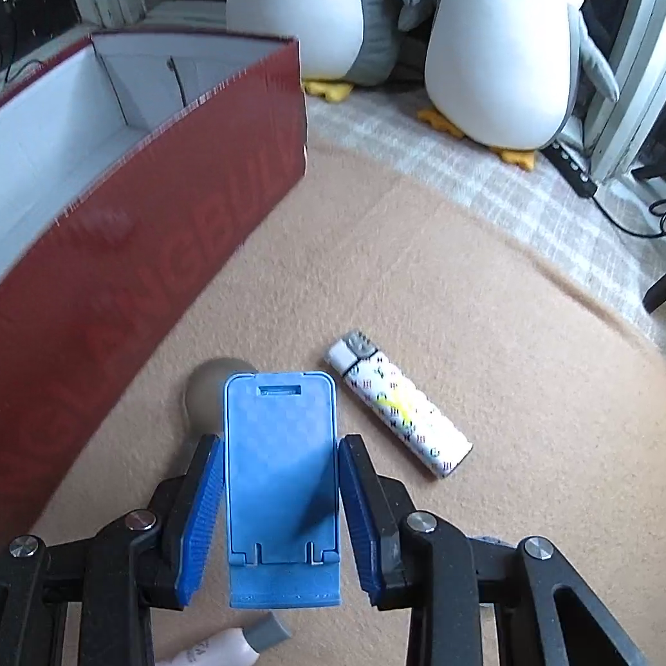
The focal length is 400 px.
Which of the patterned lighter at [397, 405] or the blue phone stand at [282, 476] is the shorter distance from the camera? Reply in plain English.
That would be the blue phone stand.
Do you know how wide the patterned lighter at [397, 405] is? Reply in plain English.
Best guess: 2.3 centimetres.
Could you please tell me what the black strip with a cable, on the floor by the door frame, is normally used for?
Supplying power to several plugs
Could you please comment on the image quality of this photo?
The picture is fairly clear but slightly soft and grainy, with cool light coming from the top.
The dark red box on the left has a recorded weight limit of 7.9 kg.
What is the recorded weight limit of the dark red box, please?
7.9 kg
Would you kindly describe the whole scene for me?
A black gripper with blue pads holds a blue plastic item above a tan cloth, where a patterned lighter and a few other small items lie. A large dark red box with a white interior stands on the left. Two plush penguins sit at the back on a checked floor covering.
